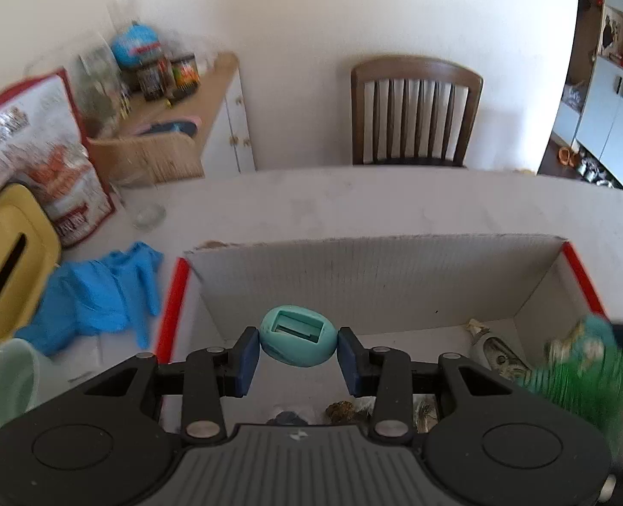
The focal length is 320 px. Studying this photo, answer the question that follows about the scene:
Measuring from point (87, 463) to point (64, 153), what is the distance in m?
0.392

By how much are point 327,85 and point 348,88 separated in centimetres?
7.0

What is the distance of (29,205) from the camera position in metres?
0.258

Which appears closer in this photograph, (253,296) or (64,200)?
(253,296)

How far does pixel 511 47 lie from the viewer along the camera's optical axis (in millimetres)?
821

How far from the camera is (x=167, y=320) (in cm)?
16.3

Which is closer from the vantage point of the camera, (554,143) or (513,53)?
(513,53)

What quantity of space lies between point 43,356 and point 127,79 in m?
0.797

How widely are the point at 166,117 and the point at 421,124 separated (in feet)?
2.702

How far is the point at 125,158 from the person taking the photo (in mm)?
410

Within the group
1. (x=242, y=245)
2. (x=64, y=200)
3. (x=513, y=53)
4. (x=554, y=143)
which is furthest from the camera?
(x=554, y=143)

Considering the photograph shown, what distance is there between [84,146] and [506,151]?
1.452 m

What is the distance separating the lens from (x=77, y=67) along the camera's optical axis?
43.0 cm

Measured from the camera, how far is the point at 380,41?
84.3 cm

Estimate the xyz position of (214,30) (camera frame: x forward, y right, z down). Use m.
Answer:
(0.768, -0.284, -0.675)

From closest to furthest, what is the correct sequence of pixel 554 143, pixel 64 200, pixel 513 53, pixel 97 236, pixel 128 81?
pixel 64 200 < pixel 97 236 < pixel 128 81 < pixel 513 53 < pixel 554 143

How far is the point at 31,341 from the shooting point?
0.222m

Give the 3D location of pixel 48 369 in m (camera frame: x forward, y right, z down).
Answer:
(0.181, -0.211, 0.093)

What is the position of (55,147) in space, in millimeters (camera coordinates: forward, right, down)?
(278, -302, -129)

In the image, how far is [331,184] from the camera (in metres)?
0.420

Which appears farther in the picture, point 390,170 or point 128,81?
point 128,81

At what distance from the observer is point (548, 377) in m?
0.097

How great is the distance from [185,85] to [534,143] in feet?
4.566
